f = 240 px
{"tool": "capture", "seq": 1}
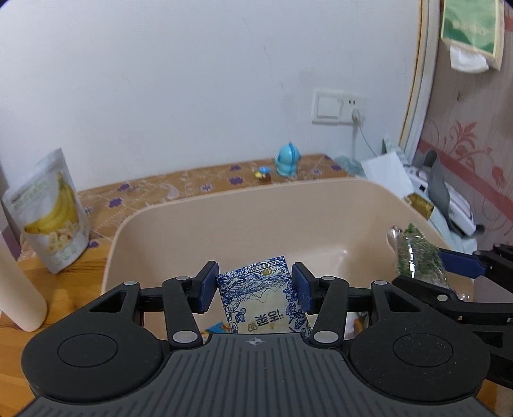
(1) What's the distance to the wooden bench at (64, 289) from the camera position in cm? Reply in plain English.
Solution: 24.0 cm or so.
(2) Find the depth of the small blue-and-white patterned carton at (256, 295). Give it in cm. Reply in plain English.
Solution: Somewhere near 12.5 cm.
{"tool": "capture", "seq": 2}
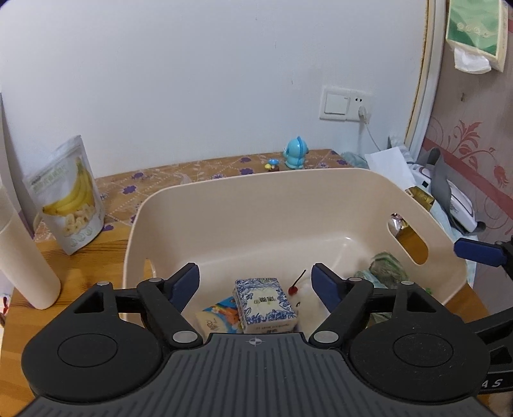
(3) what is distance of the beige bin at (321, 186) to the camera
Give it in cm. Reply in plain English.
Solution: Looks like 28.4 cm.
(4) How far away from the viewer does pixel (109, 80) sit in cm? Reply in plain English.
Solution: 35.2 cm or so.
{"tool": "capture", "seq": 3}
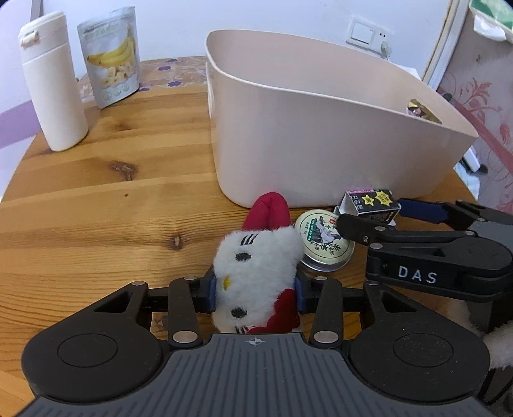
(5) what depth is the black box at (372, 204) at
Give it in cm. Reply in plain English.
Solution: About 18.0 cm from the camera.
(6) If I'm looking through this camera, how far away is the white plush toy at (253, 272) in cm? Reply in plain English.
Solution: About 11.2 cm from the camera.
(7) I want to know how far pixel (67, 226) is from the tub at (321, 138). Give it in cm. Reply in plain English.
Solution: Close to 22.0 cm.
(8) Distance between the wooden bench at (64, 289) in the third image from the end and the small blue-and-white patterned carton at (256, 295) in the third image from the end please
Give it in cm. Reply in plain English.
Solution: Around 29.7 cm.
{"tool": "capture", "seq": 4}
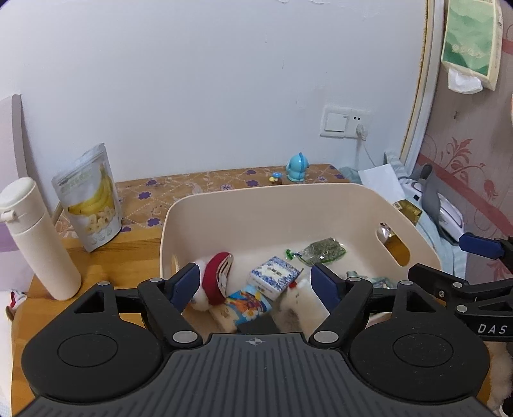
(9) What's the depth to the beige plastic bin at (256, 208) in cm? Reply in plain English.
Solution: 31.5 cm from the camera.
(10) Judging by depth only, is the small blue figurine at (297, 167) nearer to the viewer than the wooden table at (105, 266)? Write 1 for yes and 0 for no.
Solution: 0
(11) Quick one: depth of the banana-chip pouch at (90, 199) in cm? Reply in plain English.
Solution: Its depth is about 31.1 cm.
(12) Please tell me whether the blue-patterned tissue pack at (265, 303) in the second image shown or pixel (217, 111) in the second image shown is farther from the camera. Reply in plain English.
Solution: The farther one is pixel (217, 111) in the second image shown.
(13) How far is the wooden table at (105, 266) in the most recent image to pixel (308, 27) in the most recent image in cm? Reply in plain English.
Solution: Estimated: 63.6 cm.
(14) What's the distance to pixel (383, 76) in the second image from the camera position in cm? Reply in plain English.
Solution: Maybe 52.7 cm.
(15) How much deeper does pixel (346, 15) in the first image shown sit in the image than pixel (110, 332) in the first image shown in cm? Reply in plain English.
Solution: It's 33.6 cm farther away.
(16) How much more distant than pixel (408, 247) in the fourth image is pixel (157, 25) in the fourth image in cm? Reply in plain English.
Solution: It's 8.2 cm farther away.
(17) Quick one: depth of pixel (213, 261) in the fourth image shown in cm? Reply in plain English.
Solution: The depth is 29.4 cm.
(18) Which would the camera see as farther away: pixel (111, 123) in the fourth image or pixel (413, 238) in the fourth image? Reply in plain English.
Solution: I'd go with pixel (111, 123) in the fourth image.
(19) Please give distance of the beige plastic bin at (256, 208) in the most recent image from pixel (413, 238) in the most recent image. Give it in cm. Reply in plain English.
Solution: I'd say 21.2 cm.
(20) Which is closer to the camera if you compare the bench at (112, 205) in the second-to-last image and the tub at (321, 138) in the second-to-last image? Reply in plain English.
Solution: It looks like the tub is nearer.
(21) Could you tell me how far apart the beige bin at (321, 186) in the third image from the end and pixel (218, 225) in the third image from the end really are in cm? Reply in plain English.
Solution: Around 13.1 cm.
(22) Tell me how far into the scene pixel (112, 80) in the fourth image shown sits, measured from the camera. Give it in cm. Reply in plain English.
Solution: 38.1 cm from the camera.
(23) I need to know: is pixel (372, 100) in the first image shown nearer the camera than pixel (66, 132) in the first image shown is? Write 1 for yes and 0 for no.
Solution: 0
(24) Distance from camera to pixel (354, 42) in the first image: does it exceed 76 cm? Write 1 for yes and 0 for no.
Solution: 0
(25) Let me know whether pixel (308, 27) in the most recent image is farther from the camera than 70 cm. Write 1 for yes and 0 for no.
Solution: 0
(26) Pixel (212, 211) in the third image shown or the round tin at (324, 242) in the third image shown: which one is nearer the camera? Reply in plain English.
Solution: Closer: the round tin at (324, 242) in the third image shown
